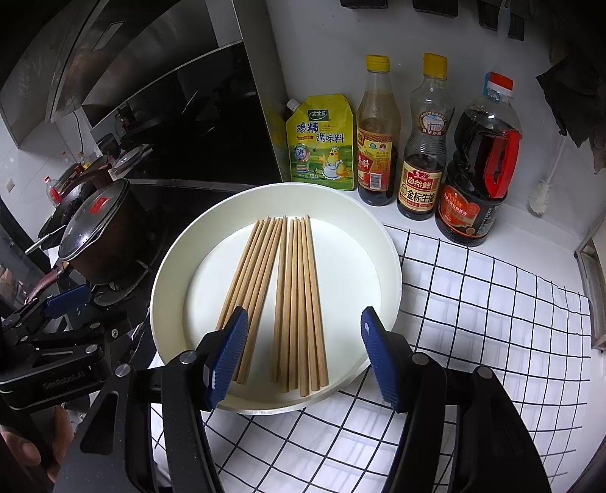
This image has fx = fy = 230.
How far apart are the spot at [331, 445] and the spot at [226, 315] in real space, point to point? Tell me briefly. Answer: About 19.5 cm.
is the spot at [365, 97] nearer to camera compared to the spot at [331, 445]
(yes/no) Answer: no
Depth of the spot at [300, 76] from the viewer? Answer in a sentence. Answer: It's 30.5 cm away.
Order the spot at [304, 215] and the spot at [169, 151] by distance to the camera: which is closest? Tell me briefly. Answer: Closer: the spot at [304, 215]
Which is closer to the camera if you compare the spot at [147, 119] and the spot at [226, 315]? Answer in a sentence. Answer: The spot at [226, 315] is in front.
